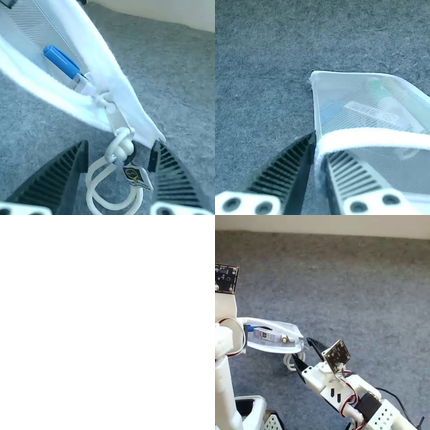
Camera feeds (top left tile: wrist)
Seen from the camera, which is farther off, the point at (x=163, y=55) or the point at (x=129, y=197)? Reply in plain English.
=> The point at (x=163, y=55) is deeper.
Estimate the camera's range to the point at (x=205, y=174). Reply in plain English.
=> About 21.7 cm from the camera.
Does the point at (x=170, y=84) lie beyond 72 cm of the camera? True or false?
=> False.
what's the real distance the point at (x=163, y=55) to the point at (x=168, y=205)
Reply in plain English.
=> Somewhere around 36.8 cm.
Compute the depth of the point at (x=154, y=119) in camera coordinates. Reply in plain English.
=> 28.0 cm or so.
